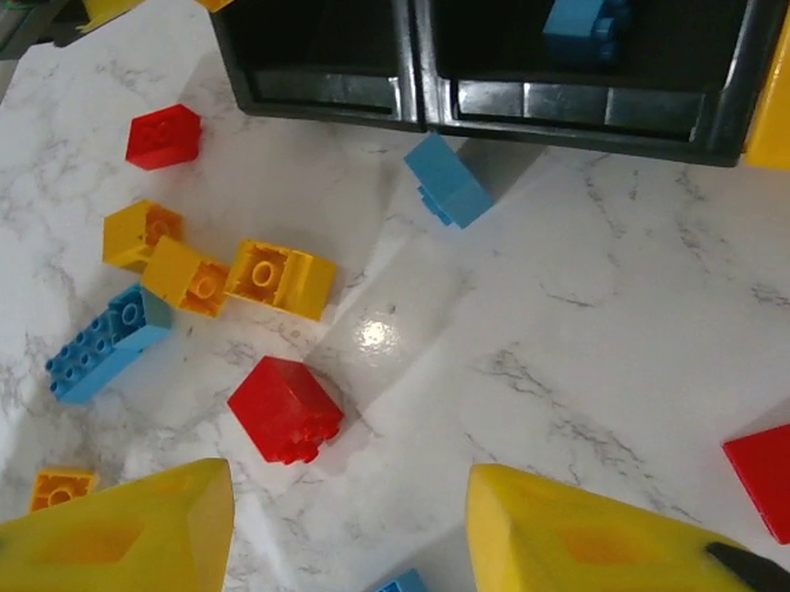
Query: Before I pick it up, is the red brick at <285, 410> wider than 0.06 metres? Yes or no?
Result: no
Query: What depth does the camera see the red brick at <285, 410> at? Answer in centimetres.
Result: The depth is 24.6 centimetres.
